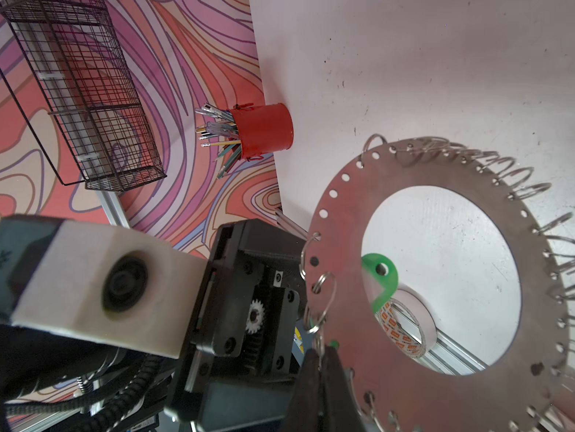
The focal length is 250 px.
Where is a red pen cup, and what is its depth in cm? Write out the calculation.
Location: (264, 123)
Edges: (239, 135), (291, 121)
Size in the image = √((291 - 239)² + (135 - 121)²) = 54 px
Actual size ≈ 11.1 cm
Depth = focal length × actual size / size in the image = 250 × 11.1 / 54 = 51.4 cm
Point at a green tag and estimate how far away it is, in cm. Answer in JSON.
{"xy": [376, 264], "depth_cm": 13.1}
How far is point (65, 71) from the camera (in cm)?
43.1
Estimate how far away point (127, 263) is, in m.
0.086
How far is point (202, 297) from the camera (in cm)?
14.0
